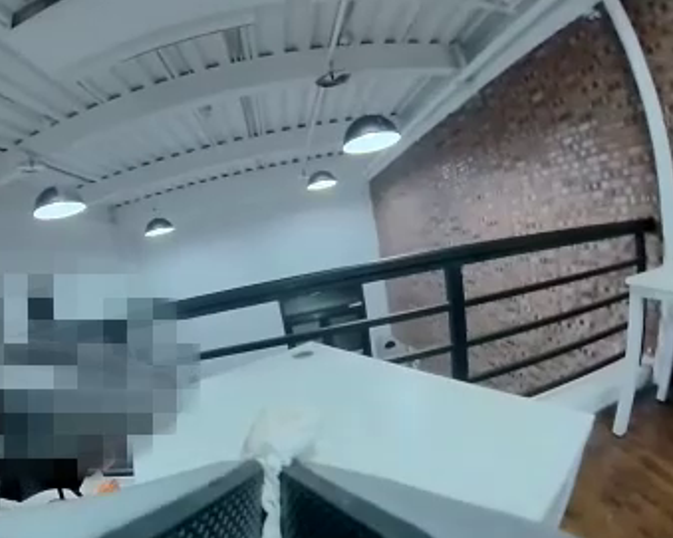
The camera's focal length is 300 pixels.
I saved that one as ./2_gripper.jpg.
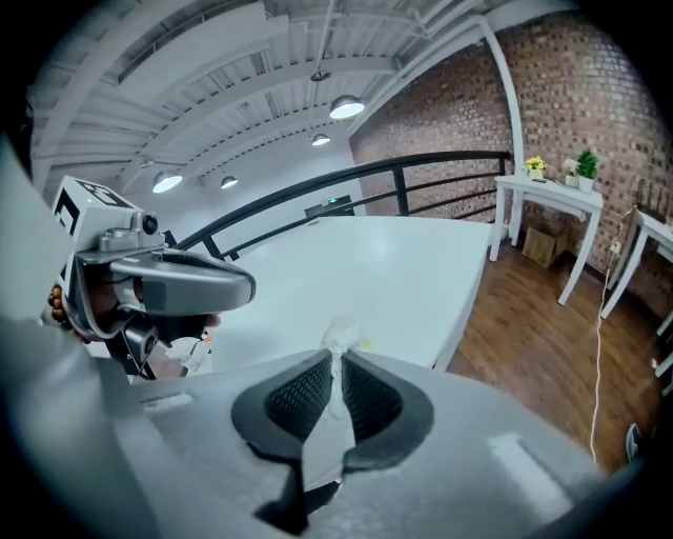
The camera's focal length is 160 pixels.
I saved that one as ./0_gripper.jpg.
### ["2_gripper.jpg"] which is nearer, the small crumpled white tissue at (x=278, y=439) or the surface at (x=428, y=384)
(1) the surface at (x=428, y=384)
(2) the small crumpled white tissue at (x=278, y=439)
2

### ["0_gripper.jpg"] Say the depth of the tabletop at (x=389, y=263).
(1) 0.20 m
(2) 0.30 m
2

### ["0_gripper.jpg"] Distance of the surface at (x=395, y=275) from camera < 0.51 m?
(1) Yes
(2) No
1

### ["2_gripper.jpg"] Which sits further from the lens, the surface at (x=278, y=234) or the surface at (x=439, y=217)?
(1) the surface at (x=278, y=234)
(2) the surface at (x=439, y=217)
1

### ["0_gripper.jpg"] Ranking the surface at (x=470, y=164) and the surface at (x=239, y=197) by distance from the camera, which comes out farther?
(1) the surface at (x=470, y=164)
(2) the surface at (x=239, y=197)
2

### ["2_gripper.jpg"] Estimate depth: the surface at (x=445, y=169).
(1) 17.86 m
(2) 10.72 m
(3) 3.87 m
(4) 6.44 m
3

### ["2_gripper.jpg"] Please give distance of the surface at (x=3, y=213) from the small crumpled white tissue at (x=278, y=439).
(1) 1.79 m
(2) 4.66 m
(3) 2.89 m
2

